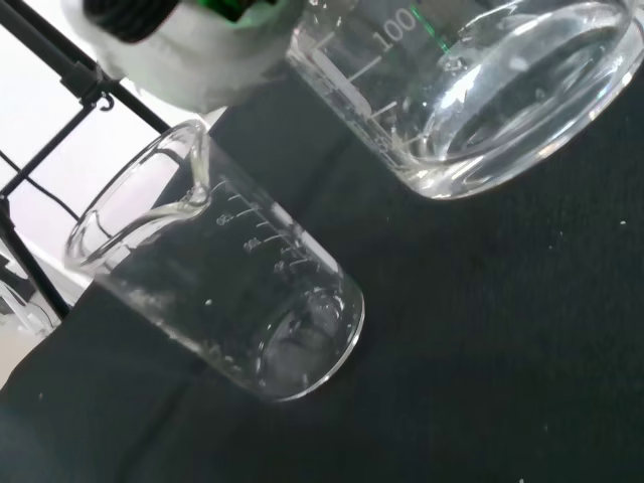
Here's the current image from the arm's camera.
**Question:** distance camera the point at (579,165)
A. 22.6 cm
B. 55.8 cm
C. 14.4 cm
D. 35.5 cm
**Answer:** A.

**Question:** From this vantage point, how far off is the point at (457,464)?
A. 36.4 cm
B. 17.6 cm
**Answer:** B.

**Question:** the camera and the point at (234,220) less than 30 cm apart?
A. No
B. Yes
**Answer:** B.

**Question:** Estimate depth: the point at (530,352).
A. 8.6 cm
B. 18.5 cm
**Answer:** B.

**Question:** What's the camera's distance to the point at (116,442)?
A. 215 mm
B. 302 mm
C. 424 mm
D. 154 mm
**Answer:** B.

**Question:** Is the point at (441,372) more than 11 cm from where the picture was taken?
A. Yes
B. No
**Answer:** A.

